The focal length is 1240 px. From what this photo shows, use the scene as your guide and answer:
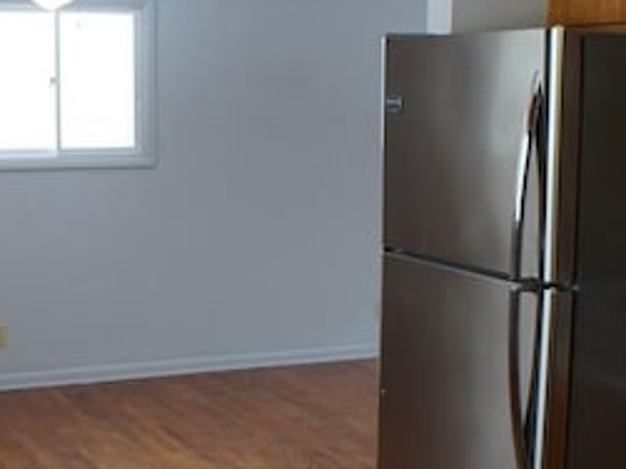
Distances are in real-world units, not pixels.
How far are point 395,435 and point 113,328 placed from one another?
3743 mm

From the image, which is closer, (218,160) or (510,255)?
(510,255)

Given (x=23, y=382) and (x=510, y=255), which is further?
(x=23, y=382)

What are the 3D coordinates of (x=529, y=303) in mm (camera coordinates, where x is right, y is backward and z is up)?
(490, -2816, -156)

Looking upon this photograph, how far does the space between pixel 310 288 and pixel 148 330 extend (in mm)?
1015

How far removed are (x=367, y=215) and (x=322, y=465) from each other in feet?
7.94

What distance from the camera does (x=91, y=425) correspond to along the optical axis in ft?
19.3

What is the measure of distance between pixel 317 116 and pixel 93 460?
8.84ft

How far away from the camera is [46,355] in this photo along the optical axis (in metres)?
6.68

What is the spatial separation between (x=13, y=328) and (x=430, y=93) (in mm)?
4031

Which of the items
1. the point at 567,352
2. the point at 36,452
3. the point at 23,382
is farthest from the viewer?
the point at 23,382

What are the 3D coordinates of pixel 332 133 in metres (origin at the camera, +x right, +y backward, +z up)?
(0.11, -7.26, 0.59)

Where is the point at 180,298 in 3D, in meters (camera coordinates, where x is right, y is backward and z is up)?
(-0.75, -6.97, -0.36)

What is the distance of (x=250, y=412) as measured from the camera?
6153 mm

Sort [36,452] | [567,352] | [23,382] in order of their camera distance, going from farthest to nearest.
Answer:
[23,382] > [36,452] > [567,352]

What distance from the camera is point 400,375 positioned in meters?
3.28

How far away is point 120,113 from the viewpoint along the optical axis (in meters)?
6.81

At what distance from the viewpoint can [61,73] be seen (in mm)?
6642

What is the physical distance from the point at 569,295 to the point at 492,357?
262 mm

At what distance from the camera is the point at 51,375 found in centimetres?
669

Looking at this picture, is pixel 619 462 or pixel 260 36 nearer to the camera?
pixel 619 462

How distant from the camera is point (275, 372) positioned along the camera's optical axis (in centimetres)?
706

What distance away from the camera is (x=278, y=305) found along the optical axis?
7.24 metres
